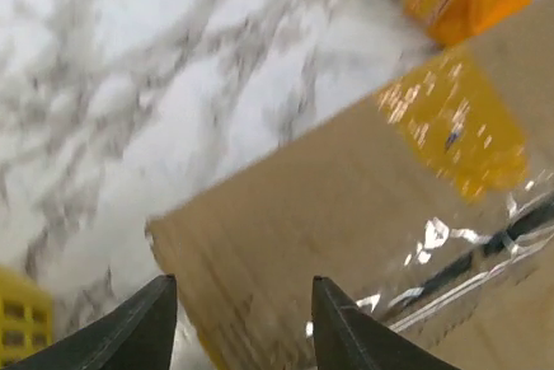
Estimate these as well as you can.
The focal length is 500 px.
<question>Does the box at x=549, y=101 lie on the left-hand or right-hand side of the gripper?</question>
<answer>Right.</answer>
<question>Does the yellow sticker at x=445, y=107 lie on the left-hand or right-hand side of the gripper?</question>
<answer>Right.</answer>
